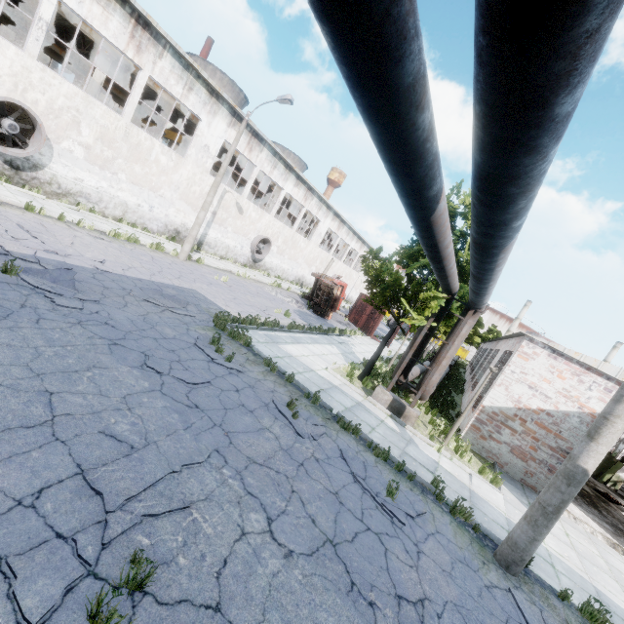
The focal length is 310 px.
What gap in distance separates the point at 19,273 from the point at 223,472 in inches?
270

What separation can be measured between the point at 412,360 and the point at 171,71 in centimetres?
1967

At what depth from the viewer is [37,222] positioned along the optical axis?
11.5 m

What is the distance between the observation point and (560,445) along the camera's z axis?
37.4 feet

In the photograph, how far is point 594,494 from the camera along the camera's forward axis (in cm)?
1551

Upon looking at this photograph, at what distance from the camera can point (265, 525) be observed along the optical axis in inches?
174

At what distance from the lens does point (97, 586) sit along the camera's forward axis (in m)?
2.86

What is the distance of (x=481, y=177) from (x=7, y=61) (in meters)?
19.2

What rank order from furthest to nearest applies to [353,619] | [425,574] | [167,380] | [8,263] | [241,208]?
[241,208] → [8,263] → [167,380] → [425,574] → [353,619]

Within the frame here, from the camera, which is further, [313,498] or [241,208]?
[241,208]

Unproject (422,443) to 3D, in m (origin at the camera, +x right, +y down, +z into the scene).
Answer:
(3.72, 4.40, 10.48)

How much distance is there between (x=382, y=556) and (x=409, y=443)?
5280 mm

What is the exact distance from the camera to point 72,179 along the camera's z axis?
16.1 metres

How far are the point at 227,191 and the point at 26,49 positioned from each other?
484 inches

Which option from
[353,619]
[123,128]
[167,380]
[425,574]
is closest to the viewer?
[353,619]

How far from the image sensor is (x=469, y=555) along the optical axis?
6125 millimetres

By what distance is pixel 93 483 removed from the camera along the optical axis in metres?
3.70

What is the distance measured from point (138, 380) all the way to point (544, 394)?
13.5 metres

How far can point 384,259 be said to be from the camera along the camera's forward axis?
1298 cm

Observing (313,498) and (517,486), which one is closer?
(313,498)

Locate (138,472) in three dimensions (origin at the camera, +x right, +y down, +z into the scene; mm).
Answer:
(-2292, 2125, 4133)

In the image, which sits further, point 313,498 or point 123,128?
point 123,128

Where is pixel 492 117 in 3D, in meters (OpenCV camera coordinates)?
(1.09, -1.17, 1.88)
